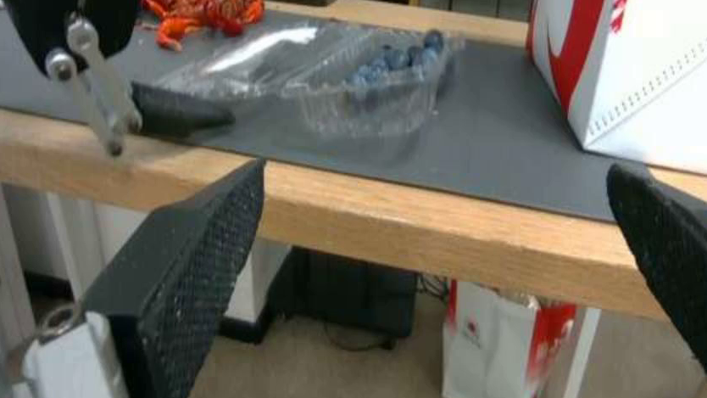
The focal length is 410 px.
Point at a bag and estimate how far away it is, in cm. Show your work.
Location: (501, 342)
Edges: (443, 349), (547, 371)
Apparent span = sqrt((547 - 443)^2 + (371 - 349)^2) = 106 px
Physical span ≈ 24.9 cm
Depth = focal length * physical span / apparent span = 410 * 24.9 / 106 = 96.3 cm
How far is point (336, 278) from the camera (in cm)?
128.1
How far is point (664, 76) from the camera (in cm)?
27.9
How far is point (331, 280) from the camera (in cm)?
127.2
